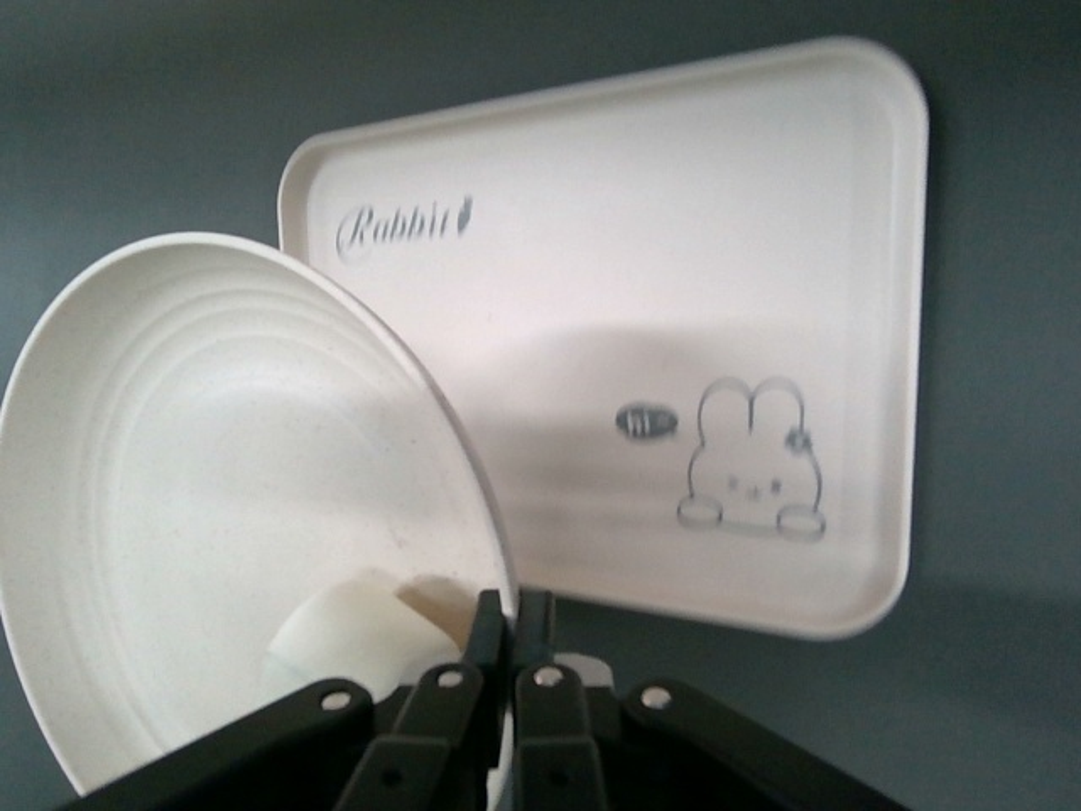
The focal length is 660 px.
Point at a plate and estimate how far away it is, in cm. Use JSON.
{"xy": [651, 274], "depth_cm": 27.3}
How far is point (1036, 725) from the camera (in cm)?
23.2
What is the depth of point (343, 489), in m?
0.18
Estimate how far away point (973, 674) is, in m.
0.24
